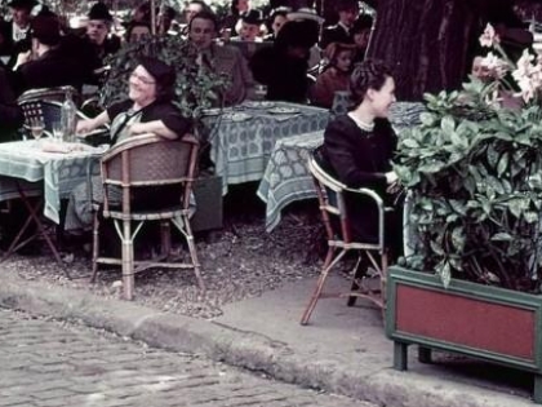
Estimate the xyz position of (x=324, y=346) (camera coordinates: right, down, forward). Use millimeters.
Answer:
(279, 746, 7699)

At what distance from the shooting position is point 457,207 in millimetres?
6979

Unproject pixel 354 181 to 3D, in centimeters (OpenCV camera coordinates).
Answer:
(46, -12, 809)

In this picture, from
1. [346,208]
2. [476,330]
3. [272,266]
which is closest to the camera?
[476,330]

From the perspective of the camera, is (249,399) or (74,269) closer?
(249,399)

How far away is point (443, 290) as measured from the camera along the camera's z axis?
705 centimetres

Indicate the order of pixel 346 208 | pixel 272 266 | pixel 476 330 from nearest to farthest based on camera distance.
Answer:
pixel 476 330 → pixel 346 208 → pixel 272 266

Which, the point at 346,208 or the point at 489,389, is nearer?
the point at 489,389

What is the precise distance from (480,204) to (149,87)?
2991mm

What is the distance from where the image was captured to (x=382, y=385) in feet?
23.2

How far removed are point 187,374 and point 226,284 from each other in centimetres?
181

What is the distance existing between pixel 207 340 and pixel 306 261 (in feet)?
7.07

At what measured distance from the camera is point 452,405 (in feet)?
22.2

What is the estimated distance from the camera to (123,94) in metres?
10.9

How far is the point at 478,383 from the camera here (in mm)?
7064

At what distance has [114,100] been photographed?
10.9m

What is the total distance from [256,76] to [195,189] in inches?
129

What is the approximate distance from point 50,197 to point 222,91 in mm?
2300

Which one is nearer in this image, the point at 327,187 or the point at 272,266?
the point at 327,187

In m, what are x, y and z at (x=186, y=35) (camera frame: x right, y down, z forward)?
(-0.79, -1.56, 13.68)

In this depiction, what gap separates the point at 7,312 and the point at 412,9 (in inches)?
158

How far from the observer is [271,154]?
10.5 m

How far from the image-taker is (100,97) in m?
11.6
